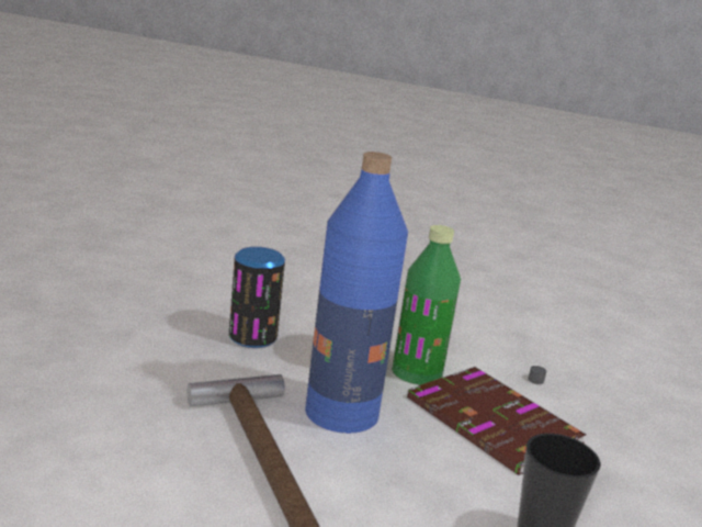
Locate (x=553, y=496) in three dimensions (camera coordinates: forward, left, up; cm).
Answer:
(72.2, -18.3, -21.0)

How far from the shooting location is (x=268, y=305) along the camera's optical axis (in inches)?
41.01

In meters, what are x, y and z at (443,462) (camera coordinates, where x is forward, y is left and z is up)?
(0.877, -0.101, -0.218)

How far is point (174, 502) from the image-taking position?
76.6 cm

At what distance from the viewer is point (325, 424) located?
90.7 cm

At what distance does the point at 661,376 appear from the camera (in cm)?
113.4

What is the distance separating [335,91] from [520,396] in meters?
2.093

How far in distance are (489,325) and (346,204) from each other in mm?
467

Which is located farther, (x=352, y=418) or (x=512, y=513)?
(x=352, y=418)

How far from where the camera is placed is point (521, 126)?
2752mm

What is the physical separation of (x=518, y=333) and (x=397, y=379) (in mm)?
263

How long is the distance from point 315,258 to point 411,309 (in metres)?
0.418

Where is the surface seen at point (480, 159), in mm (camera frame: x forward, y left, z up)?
(2223, -361, 288)

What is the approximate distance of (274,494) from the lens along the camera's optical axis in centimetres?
77.6

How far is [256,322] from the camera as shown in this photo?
1045 millimetres

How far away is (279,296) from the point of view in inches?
41.44

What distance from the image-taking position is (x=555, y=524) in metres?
0.735

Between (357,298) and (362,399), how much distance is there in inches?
4.92

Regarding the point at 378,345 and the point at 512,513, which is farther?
the point at 378,345

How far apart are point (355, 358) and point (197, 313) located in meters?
0.349
